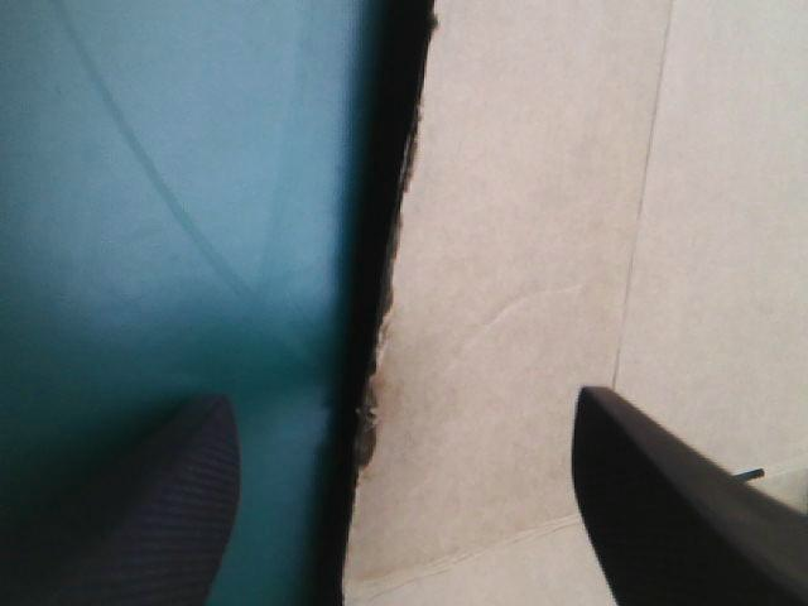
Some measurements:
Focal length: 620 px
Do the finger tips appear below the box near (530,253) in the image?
Yes.

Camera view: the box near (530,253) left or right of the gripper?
Right, as far as I can tell.

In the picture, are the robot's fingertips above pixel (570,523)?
Yes.

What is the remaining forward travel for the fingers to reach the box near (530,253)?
7.1 centimetres.

